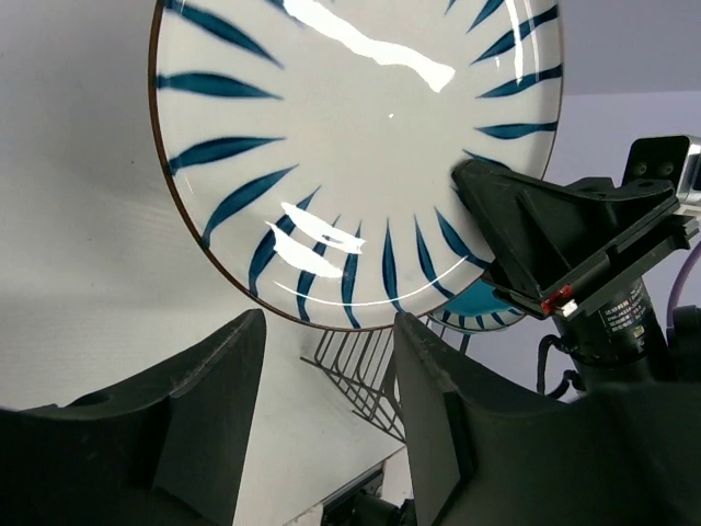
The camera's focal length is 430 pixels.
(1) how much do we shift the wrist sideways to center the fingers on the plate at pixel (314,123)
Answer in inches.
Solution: 0.3 in left.
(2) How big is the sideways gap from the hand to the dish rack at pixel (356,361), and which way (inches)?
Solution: 0.7 in right.
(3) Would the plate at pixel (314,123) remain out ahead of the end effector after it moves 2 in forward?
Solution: Yes.
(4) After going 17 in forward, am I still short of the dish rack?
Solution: No.
